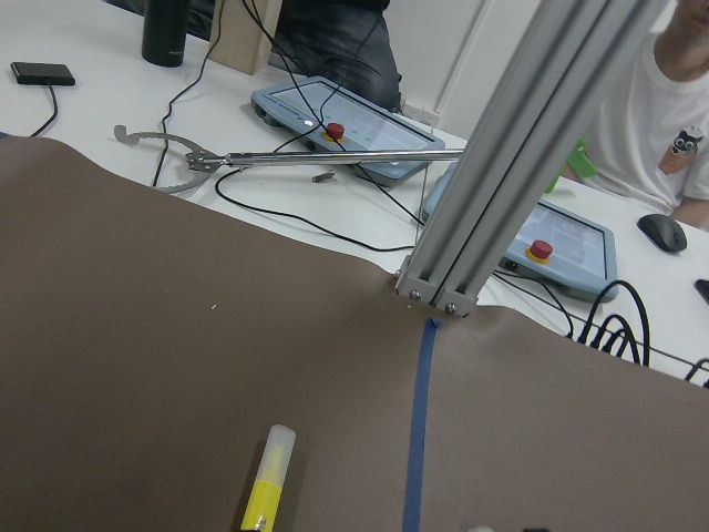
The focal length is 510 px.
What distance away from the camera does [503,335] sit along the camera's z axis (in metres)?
0.444

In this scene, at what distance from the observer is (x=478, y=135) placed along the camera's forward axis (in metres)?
0.349

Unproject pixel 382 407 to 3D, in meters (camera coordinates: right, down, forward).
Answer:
(0.019, 0.094, 0.347)

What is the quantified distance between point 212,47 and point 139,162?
1.346 feet

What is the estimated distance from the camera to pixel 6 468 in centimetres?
24.8

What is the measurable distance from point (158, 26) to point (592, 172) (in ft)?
2.724

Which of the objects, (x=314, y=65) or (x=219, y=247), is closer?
(x=219, y=247)

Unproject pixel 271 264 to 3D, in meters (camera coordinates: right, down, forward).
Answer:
(-0.068, -0.003, 0.421)

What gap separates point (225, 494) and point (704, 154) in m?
1.407

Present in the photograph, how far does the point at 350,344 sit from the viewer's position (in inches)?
15.03

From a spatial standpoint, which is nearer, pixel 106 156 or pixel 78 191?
pixel 78 191

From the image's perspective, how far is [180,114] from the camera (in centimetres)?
78.3

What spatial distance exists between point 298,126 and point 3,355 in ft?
1.963

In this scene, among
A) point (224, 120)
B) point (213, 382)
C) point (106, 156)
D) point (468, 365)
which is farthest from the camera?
point (224, 120)

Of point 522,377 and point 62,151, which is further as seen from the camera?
point 62,151

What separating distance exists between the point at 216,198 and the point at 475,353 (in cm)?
39.0

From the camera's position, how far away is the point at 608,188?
4.392 feet

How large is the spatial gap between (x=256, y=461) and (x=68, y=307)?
158mm

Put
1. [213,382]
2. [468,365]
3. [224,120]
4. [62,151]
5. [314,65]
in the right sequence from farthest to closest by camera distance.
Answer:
[314,65] → [224,120] → [62,151] → [468,365] → [213,382]

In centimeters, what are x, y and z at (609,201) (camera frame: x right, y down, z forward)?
(53.4, -14.0, 107.4)

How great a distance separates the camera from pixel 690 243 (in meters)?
1.031

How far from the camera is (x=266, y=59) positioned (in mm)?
1025

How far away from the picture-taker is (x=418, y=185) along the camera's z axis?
2.801ft
